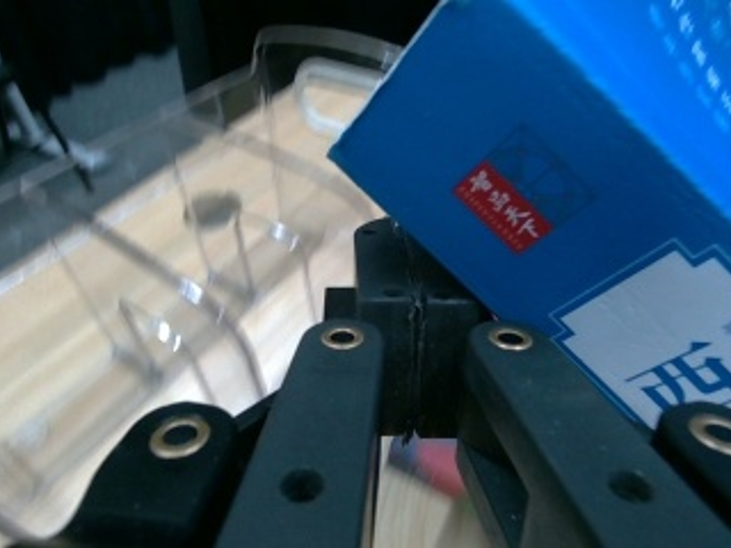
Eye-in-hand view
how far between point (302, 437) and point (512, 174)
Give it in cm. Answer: Approximately 4.8 centimeters.
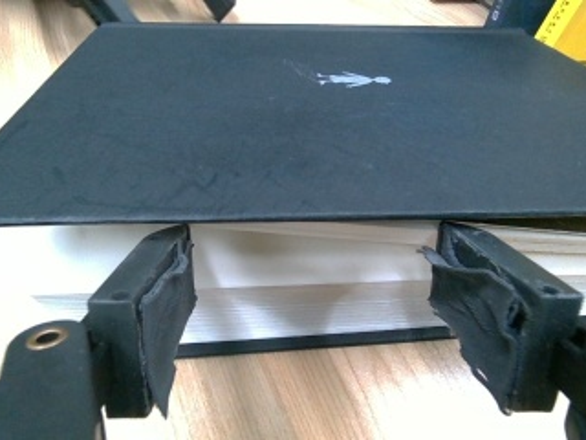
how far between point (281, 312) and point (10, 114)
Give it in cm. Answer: Approximately 17.4 centimeters.
